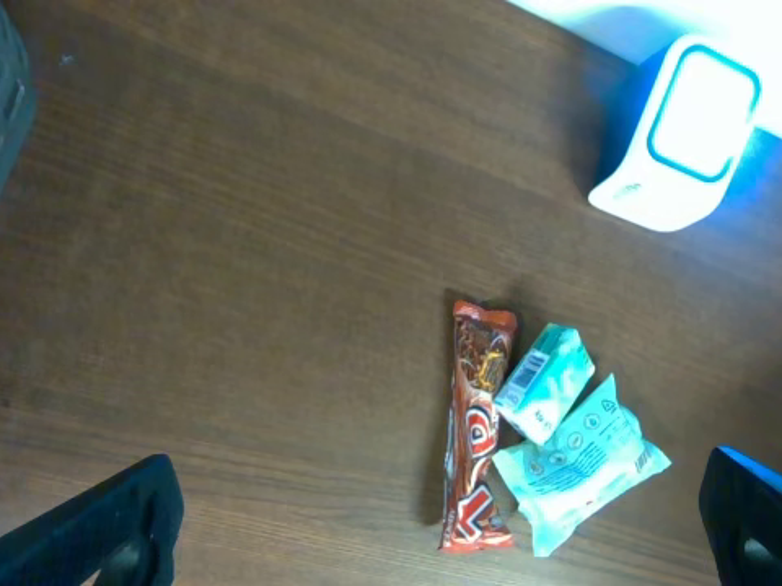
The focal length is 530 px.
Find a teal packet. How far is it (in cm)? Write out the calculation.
Pixel: (567, 474)
Edges: (520, 506), (638, 425)
Apparent size = sqrt((638 - 520)^2 + (506 - 425)^2) = 143 px
Physical size: about 10.7 cm
Distance = focal length * physical size / apparent size = 530 * 10.7 / 143 = 39.7 cm
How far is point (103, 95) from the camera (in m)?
0.342
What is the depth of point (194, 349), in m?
0.344
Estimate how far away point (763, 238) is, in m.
0.497
